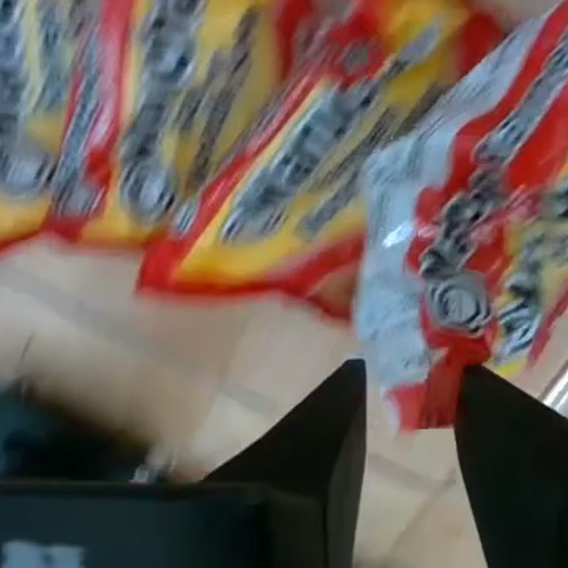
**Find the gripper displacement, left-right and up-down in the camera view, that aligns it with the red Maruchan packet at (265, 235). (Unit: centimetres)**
Approximately 4.2 centimetres to the left and 1.3 centimetres up.

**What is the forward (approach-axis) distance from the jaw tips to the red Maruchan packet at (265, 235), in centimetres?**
7.1 centimetres from the fingertips.

